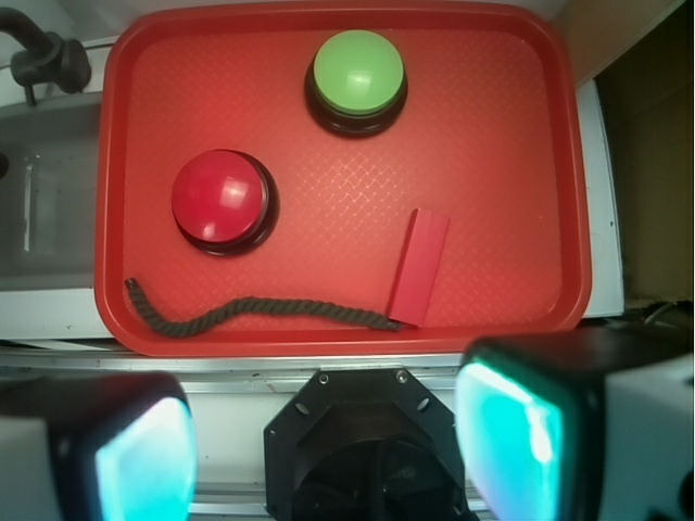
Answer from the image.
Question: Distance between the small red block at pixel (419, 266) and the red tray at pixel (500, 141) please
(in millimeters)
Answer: 137 millimeters.

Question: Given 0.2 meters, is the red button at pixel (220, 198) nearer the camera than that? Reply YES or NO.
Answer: NO.

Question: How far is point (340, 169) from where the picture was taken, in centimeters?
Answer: 30.6 centimeters.

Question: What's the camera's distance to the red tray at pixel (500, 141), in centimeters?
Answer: 31.1 centimeters.

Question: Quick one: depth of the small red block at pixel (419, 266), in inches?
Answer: 11.5 inches.

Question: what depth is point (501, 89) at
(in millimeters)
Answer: 315 millimeters.

